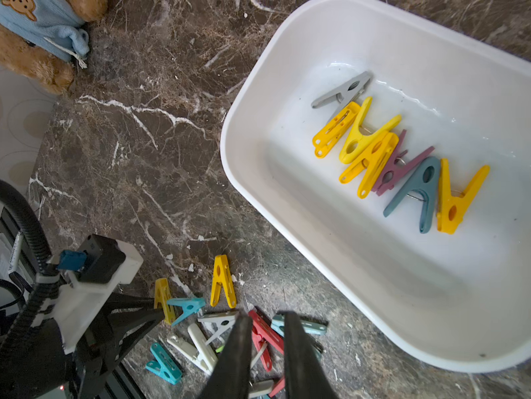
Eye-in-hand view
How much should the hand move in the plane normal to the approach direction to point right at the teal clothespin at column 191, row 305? 9.5 cm to the left, 14.7 cm down.
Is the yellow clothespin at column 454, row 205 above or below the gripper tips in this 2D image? Above.
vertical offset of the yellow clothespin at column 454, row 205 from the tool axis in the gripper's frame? 0.5 cm up.
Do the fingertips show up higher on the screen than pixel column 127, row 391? Yes.
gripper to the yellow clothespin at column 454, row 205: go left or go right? Right.
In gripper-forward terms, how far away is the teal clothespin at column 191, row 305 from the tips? Roughly 12.9 cm.
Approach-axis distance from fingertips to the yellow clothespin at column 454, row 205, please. Roughly 9.2 cm.
